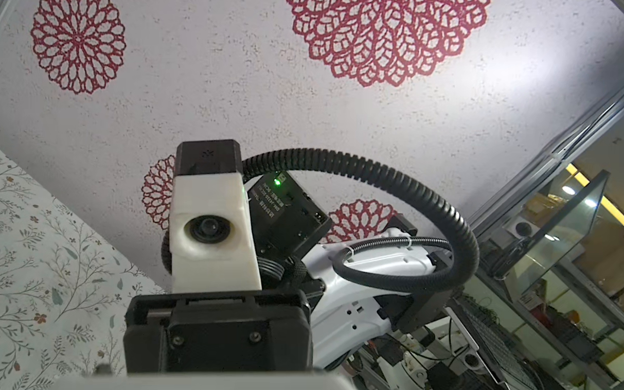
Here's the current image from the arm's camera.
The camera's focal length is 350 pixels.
From this vantage point, how far off is the spot at [428, 183]?
(a) 0.807m
(b) 1.302m
(a)
At what distance from the camera does the spot at [277, 195] appear?
(a) 0.053m
(b) 0.024m
(c) 0.253m
(d) 0.116m
(c)
Let me know the depth of the spot at [353, 77].
(a) 1.853m
(b) 0.729m
(c) 0.457m
(d) 1.162m
(b)
